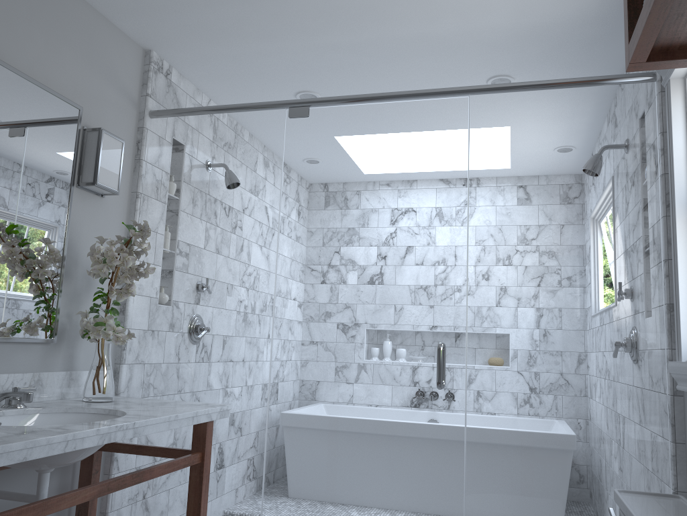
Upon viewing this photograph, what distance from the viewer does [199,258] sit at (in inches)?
242

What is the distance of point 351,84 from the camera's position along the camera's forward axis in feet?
10.6

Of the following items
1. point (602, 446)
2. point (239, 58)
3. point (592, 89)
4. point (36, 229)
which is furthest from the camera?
point (592, 89)

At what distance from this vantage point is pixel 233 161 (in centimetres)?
704

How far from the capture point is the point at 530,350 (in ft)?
20.8

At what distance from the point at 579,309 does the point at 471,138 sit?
255cm

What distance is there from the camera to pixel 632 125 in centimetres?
605

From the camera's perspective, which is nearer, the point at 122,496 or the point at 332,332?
the point at 122,496

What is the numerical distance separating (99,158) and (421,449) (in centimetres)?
385

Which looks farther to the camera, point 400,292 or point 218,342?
point 400,292

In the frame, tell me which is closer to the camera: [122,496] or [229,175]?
[122,496]

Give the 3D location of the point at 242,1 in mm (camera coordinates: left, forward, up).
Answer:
(424, 2499, 1078)

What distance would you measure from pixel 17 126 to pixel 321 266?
521 cm

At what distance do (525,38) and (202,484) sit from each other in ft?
7.72

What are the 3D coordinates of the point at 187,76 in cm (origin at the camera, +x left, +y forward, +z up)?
(85, 324, 98)

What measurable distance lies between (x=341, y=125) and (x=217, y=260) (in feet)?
7.27

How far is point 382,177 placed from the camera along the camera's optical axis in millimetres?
7649

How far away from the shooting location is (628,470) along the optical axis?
464cm

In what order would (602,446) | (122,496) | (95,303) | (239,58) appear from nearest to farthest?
1. (95,303)
2. (239,58)
3. (122,496)
4. (602,446)

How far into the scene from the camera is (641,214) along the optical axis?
546cm

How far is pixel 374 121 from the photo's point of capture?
698 cm

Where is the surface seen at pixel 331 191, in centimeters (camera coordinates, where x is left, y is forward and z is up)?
(15, 781, 88)

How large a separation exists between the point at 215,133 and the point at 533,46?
497 centimetres
